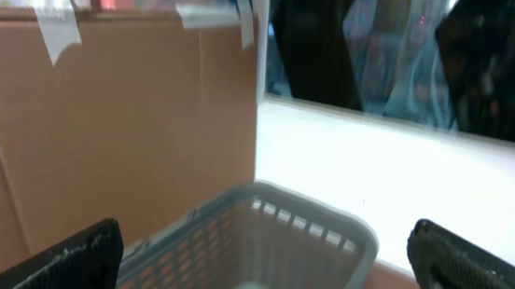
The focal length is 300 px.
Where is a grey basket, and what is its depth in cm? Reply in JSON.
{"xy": [264, 244], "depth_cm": 63.4}
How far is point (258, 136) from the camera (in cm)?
91.5
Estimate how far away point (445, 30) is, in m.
0.619
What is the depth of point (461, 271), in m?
0.070
